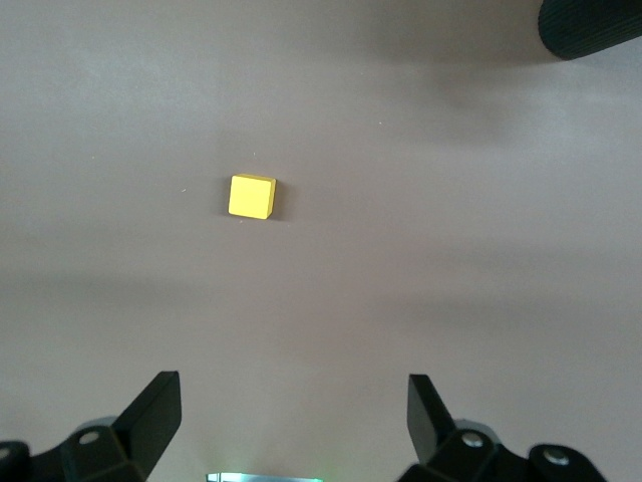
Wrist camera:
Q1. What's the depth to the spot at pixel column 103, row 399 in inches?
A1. 24.4

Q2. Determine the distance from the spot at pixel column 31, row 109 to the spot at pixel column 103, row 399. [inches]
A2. 17.5

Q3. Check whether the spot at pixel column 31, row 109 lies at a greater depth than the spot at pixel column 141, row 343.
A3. No.

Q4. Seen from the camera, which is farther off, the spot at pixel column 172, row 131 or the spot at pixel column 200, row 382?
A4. spot at pixel column 200, row 382

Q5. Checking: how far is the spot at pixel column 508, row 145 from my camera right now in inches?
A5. 20.4

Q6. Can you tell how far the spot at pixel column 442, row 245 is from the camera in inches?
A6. 21.7

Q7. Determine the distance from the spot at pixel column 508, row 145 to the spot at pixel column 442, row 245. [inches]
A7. 6.3

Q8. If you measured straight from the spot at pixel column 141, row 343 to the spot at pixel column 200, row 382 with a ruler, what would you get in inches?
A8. 4.2

